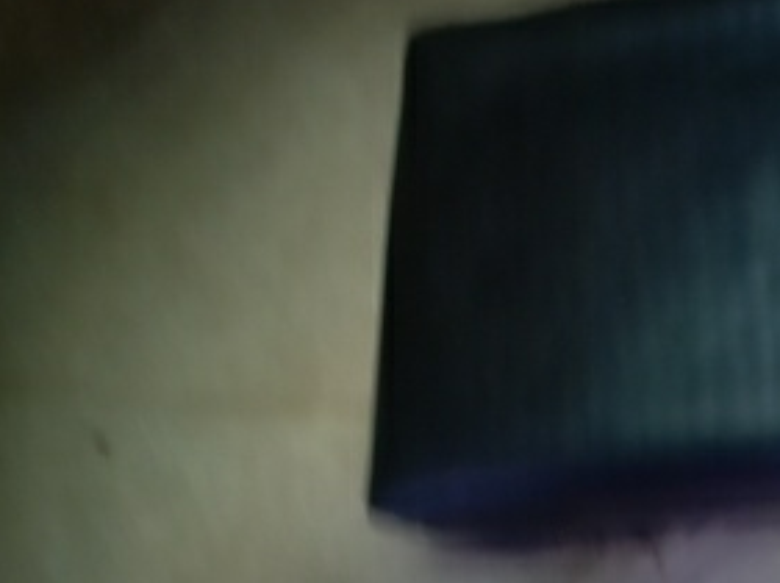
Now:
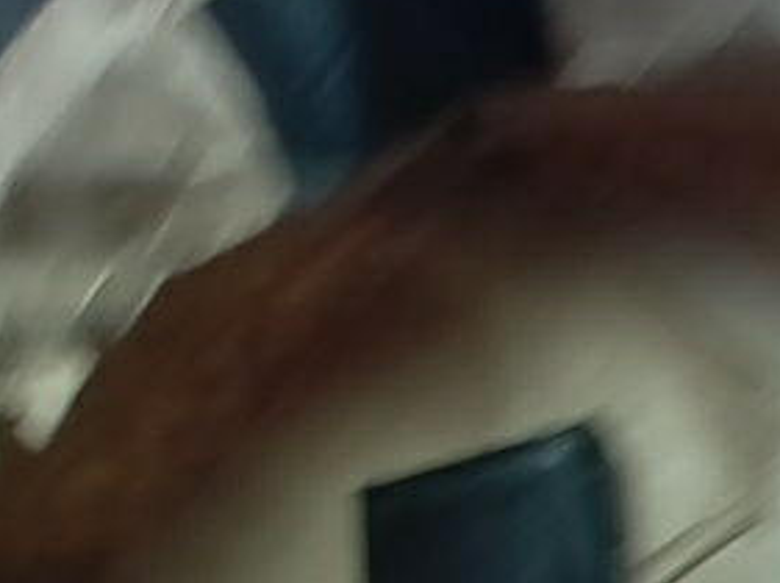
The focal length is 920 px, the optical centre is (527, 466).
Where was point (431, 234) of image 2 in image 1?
out of view
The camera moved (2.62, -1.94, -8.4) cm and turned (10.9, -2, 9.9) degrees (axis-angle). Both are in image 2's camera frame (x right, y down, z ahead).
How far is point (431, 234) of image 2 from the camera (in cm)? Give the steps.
In image 1: out of view, so can't triangulate
Estimated depth ≈ 18.6 cm
